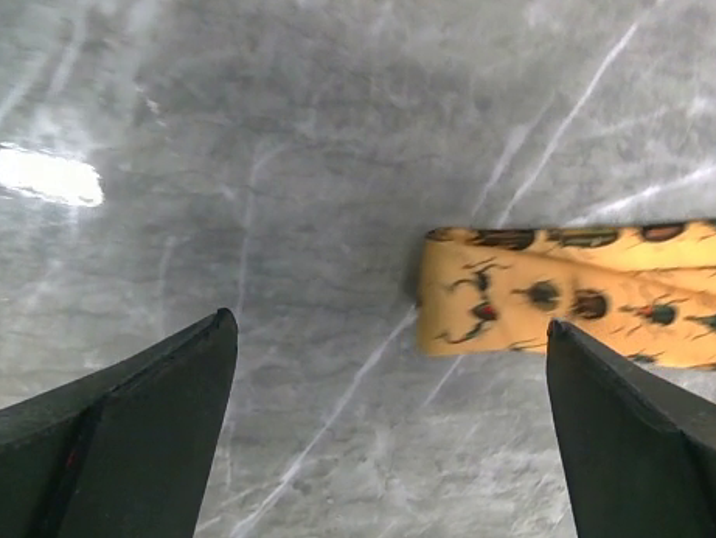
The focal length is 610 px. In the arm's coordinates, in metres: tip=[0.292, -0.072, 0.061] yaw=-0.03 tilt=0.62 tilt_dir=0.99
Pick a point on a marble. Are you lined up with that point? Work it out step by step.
Marble: pixel (207, 95)
Spot straight below the gripper: (339, 257)
Offset right in the image ≈ -0.036 m
Offset up in the image ≈ 0.052 m
Image right, in the arm's axes = (cos(yaw), sin(yaw)) = (cos(-0.03), sin(-0.03)) = (1.000, -0.030)
Image up, in the arm's axes = (-sin(yaw), cos(yaw)) = (0.030, 1.000)
Move = offset right * image right + offset up * image up = -0.036 * (1.000, -0.030) + 0.052 * (0.030, 1.000) = (-0.034, 0.053) m
Goal = tip + move = (0.292, -0.072) + (-0.034, 0.053) = (0.258, -0.019) m
Distance to move = sqrt((-0.034)^2 + 0.053^2) = 0.063 m
Lined up (within 0.02 m)? 0.063 >= 0.02, so no
